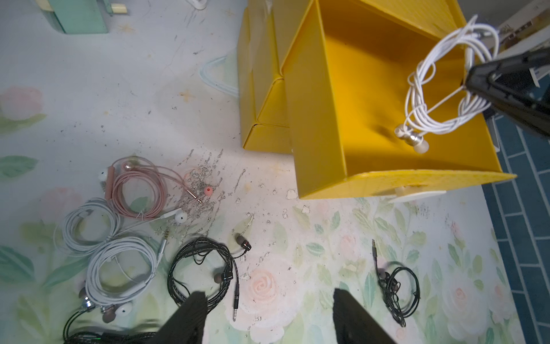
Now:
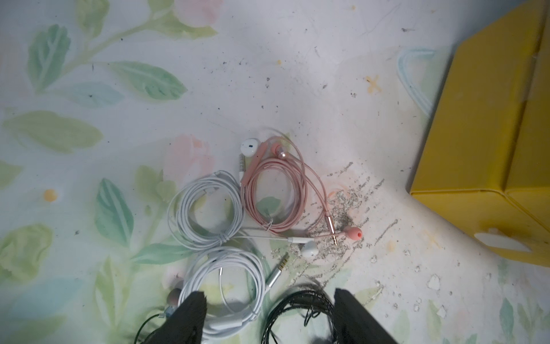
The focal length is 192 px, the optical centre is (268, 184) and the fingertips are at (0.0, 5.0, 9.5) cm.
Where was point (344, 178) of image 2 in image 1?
[191, 161]
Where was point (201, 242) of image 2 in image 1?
[90, 248]
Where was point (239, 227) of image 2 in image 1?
[117, 227]
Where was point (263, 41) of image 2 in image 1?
[87, 104]
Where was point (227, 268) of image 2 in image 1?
[122, 256]
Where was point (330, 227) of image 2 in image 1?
[192, 196]
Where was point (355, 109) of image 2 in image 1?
[180, 116]
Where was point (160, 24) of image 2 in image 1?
out of view
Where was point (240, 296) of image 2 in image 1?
[143, 270]
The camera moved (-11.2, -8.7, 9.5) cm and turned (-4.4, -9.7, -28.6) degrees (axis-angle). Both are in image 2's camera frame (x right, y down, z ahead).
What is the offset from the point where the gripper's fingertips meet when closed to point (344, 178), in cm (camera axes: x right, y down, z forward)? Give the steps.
Same point in image 1: (191, 161)
Lens distortion: small
Corrected for the turn = (191, 161) rotated by (4.4, 9.7, 28.6) degrees = (247, 122)
Shift in x = 247 - 344 = -97 px
Pixels from centre = 247 - 268 = -21 px
Depth = (focal length * move right - pixels from centre * move ahead) / shift = (192 * (-11.2) - (-21) * 9.5) / (-97) = (-2150.4 - (-199.5)) / (-97) = -1950.9 / (-97) = 20.1 cm
Right of the camera = (x - centre x) * depth / focal length = (344 - 268) * 20.1 / 192 = 8.0 cm
Down from the camera = (y - centre y) * depth / focal length = (178 - 184) * 20.1 / 192 = -0.6 cm
Offset = (right, down, depth) - fingertips = (8.0, -0.6, 20.1) - (0.0, 5.0, 9.5) = (8.0, -5.6, 10.6) cm
Is that point where the fingertips would close? no
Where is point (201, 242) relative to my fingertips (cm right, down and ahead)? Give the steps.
Same point in image 1: (90, 248)
Lens distortion: small
Corrected for the turn = (90, 248) rotated by (4.4, 9.7, 28.6) degrees = (139, 153)
Shift in y = 153 - 242 = -89 px
Pixels from centre = 153 - 184 = -31 px
Depth = (focal length * move down - pixels from centre * move ahead) / shift = (192 * (-8.7) - (-31) * 9.5) / (-89) = (-1670.4 - (-294.5)) / (-89) = -1375.9 / (-89) = 15.5 cm
Right of the camera ≈ -5.4 cm
Down from the camera ≈ 4.3 cm
Offset = (right, down, depth) - fingertips = (-5.4, 4.3, 15.5) - (0.0, 5.0, 9.5) = (-5.4, -0.7, 6.0) cm
Is that point where the fingertips would close? no
